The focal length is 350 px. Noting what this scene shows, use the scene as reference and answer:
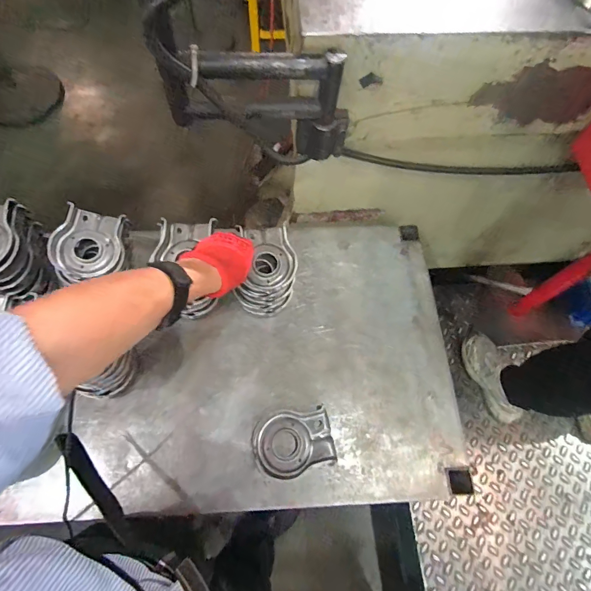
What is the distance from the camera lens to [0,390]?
0.722ft

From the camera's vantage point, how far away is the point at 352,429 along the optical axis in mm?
591

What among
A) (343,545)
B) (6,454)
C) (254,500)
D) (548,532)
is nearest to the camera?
(6,454)

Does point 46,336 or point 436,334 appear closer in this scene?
point 46,336

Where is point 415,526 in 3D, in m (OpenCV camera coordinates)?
(0.314, 0.603, 0.926)

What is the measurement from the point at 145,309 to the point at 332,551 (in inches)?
47.59

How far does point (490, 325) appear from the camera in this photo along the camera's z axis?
1149mm

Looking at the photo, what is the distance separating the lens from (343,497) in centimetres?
55.0

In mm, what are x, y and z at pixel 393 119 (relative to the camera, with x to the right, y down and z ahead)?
(144, -260, 524)

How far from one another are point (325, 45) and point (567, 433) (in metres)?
1.177

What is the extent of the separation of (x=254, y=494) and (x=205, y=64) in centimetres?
57.8

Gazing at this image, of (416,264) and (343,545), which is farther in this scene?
(343,545)

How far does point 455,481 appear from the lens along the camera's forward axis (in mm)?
559

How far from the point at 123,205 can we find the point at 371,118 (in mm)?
1965

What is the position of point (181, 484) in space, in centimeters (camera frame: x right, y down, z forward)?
(-17.6, 29.1, 54.7)

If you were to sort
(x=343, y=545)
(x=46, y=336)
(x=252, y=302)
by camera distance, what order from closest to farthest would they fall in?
(x=46, y=336), (x=252, y=302), (x=343, y=545)

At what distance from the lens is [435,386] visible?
2.015 ft

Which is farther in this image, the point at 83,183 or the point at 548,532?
the point at 83,183

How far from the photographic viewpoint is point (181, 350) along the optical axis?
629 millimetres

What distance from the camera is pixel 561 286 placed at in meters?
0.968

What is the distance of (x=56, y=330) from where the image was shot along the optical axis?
26.3 cm

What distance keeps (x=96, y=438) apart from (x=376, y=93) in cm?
66.5

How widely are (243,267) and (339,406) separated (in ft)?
0.967
